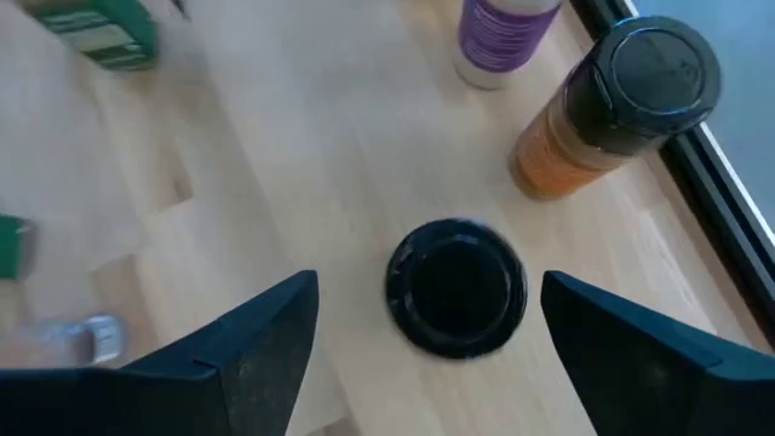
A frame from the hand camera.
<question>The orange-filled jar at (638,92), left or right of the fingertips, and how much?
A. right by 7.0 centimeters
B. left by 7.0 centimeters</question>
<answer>A. right by 7.0 centimeters</answer>
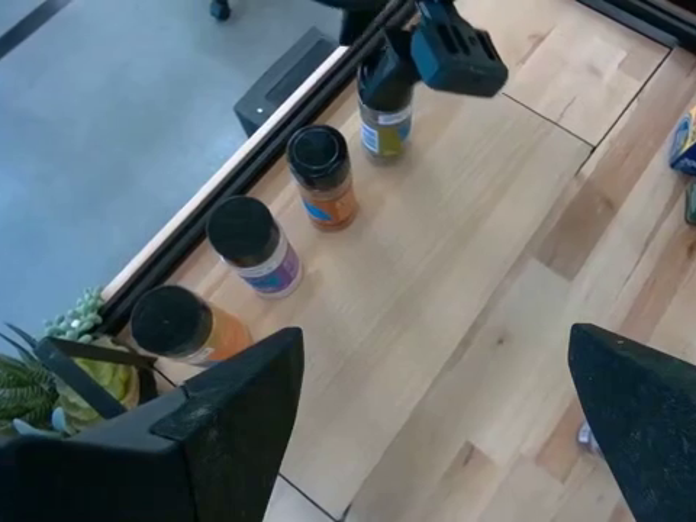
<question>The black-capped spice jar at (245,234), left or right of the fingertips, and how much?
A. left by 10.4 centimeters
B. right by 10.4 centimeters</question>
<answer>A. left by 10.4 centimeters</answer>
